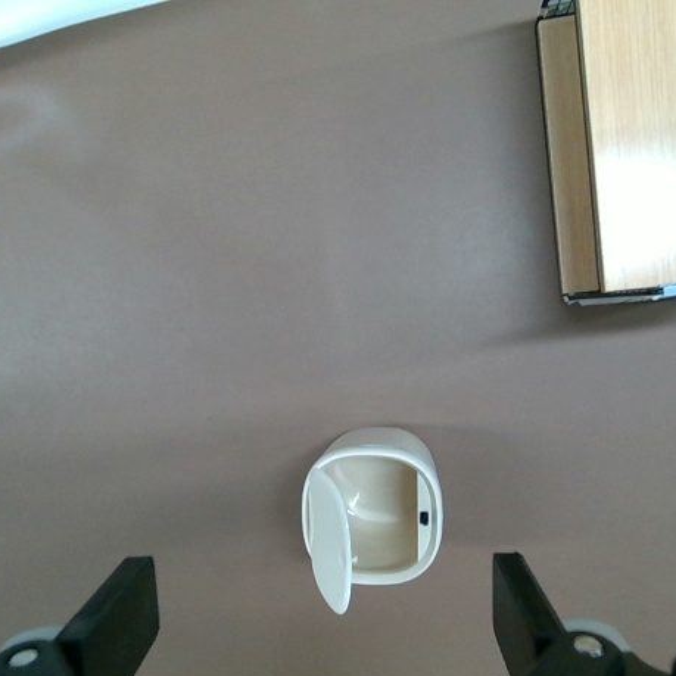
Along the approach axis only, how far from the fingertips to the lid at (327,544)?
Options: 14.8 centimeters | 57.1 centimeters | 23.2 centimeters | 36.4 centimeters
36.4 centimeters
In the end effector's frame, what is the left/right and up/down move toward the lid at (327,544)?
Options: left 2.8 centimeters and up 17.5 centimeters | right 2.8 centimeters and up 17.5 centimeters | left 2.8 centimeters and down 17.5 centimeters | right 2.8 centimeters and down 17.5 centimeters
left 2.8 centimeters and down 17.5 centimeters
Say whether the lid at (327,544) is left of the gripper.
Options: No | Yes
Yes
